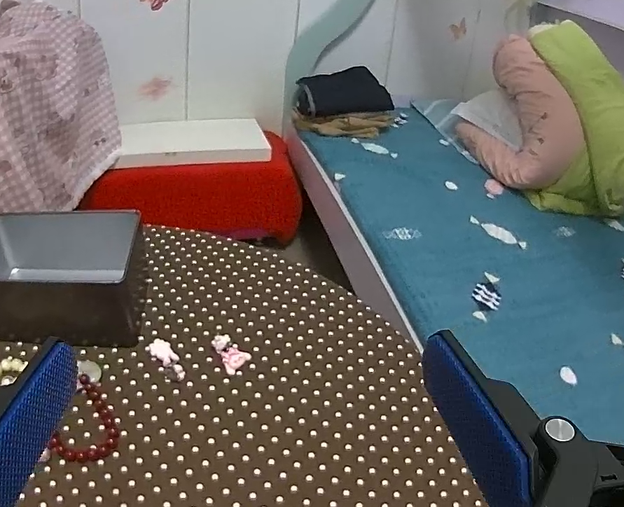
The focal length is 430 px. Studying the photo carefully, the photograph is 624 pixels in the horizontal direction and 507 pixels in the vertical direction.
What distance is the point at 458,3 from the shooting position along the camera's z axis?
154.5 cm

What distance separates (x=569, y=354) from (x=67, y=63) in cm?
144.2

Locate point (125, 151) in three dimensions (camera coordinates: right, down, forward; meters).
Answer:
(-0.610, -0.334, 1.304)

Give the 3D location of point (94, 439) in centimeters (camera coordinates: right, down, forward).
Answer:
(-14.0, 12.8, 24.5)

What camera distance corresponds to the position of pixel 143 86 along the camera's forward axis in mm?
1444

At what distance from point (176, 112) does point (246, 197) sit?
469mm

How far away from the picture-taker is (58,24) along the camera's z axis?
985mm

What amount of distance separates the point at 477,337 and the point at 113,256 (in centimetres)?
66.3

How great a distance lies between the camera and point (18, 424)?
0.069 m

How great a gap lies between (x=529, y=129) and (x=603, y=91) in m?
0.307

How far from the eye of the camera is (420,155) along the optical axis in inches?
55.89

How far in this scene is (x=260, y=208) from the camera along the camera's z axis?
1.485 metres

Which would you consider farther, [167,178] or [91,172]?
[167,178]

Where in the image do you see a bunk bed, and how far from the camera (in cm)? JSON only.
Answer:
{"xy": [496, 206], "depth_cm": 120.7}

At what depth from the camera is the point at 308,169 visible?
1414 millimetres

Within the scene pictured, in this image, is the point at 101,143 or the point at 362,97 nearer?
the point at 101,143

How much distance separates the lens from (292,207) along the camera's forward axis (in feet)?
5.005
